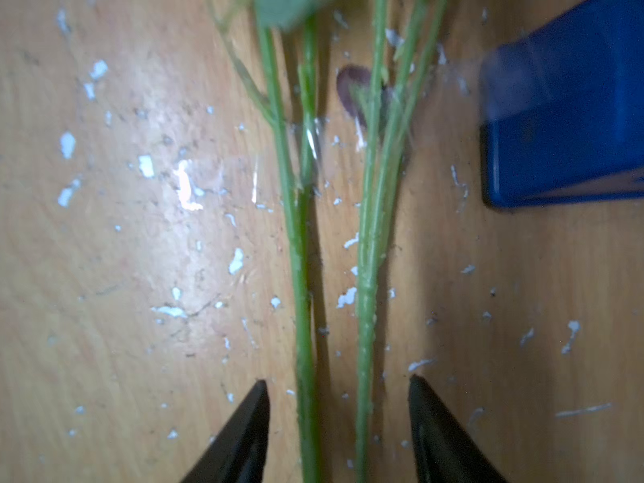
The z-distance from the camera to pixel (452, 374) is 5.0 inches.
The depth of pixel (576, 82) is 3.1 inches.
Looking through the camera, pixel (215, 238) is about 4.6 inches away.
